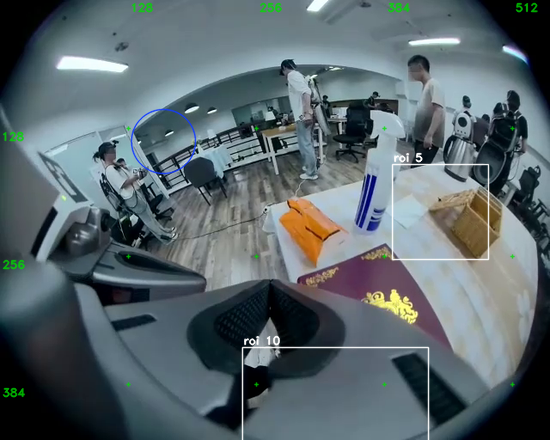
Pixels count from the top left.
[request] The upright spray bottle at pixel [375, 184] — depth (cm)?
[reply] 19.0
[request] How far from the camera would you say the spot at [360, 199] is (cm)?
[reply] 24.5
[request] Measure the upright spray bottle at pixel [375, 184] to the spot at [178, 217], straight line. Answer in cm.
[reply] 274.1
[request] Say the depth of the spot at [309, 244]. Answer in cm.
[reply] 23.8
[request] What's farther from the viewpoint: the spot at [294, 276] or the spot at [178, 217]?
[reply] spot at [178, 217]
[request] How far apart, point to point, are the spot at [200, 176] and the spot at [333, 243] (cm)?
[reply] 195.9
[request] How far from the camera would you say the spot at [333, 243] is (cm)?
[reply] 26.8
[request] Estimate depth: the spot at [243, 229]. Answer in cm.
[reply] 147.0
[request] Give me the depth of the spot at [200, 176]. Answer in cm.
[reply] 168.3
